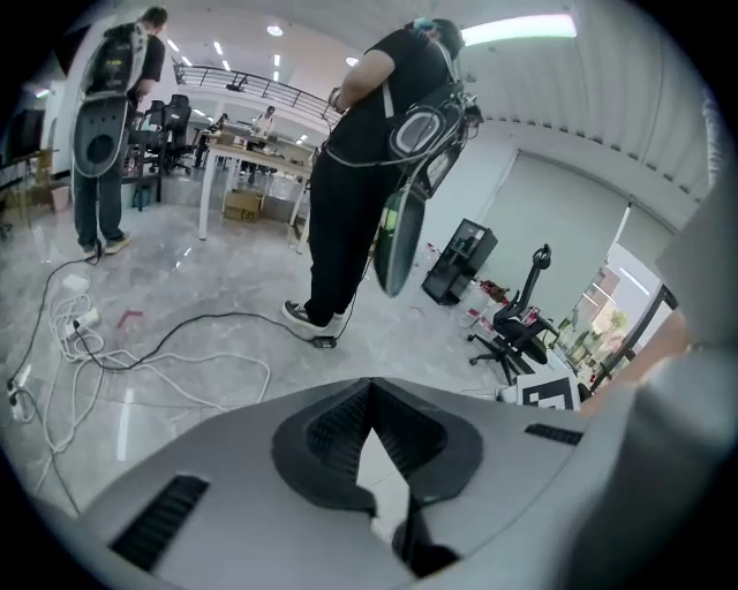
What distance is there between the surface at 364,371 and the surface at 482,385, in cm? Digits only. 101.4
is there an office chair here yes
